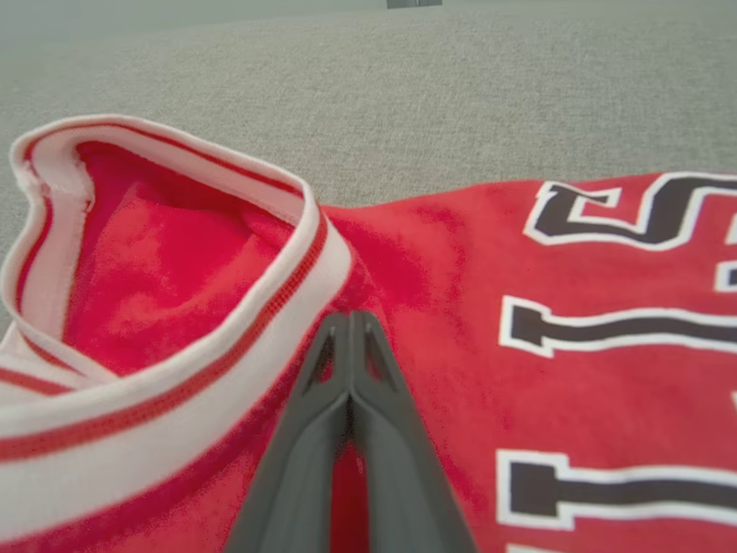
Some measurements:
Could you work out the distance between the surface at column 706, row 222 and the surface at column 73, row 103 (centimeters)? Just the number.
34
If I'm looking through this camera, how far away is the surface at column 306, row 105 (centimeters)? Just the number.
23
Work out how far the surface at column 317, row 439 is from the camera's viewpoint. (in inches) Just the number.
3
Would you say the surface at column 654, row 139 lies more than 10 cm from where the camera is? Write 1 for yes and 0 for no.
1
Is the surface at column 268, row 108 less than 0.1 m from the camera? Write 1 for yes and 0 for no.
0
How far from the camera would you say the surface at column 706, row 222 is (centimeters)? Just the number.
11
